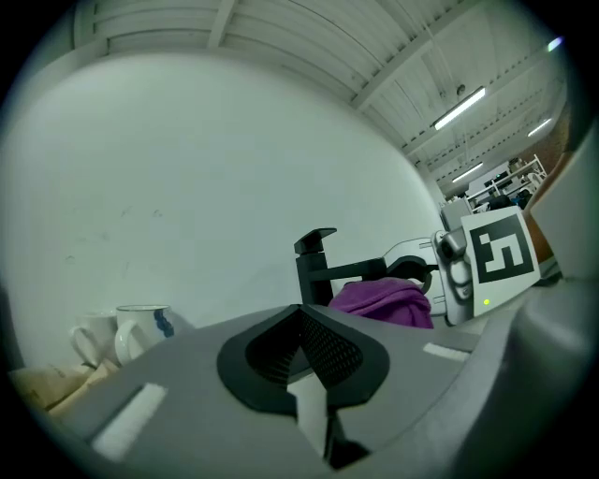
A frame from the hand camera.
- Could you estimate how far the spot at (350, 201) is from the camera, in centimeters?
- Around 47.7 centimeters.
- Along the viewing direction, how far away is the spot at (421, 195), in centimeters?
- Around 147.3 centimeters.
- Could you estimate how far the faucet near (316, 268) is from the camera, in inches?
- Around 9.1 inches.
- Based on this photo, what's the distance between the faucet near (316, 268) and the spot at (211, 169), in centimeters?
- Around 30.3 centimeters.
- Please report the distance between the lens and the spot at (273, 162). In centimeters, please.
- Around 36.1 centimeters.
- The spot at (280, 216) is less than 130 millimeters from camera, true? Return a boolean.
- False
